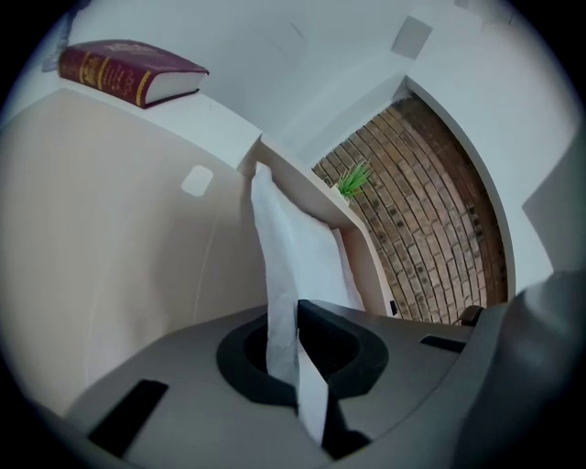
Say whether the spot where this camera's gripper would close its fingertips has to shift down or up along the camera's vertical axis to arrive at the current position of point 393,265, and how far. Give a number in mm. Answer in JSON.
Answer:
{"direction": "down", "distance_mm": 128}

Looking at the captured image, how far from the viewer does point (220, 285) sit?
3.15 inches

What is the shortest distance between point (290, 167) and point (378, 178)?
2.408 feet

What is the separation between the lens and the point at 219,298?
2.98 inches

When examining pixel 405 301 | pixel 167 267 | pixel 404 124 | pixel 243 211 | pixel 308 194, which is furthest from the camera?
pixel 405 301

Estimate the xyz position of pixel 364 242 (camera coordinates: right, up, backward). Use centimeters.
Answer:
(9.8, -1.2, -17.8)

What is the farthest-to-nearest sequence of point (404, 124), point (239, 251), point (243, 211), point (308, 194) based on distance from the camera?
point (404, 124), point (308, 194), point (243, 211), point (239, 251)

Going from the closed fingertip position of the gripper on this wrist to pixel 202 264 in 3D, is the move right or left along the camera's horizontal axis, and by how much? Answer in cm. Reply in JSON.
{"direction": "left", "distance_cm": 6.5}

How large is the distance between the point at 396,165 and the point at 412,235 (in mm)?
382

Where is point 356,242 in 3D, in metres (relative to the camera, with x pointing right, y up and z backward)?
(0.089, -0.013, -0.185)

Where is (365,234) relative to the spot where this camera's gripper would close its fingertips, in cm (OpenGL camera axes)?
(9.9, 5.2, -8.1)

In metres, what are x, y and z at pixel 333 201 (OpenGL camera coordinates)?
(0.048, 0.038, -0.162)

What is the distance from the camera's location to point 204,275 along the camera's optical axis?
75 millimetres

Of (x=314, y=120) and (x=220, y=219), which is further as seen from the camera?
(x=314, y=120)

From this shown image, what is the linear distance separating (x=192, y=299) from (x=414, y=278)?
0.943 meters

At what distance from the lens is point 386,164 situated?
24.05 inches

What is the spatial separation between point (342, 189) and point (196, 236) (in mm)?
271

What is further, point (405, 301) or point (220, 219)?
point (405, 301)

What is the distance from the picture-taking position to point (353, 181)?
0.260 m

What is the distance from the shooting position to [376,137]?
1.984 feet

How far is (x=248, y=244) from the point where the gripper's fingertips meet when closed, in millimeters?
63

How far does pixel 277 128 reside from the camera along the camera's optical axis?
0.589 metres

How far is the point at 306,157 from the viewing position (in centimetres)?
75.4

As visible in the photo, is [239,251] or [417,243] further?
[417,243]

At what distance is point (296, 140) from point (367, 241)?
705 millimetres

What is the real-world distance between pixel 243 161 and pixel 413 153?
846 millimetres

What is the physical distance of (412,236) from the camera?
1.967 ft
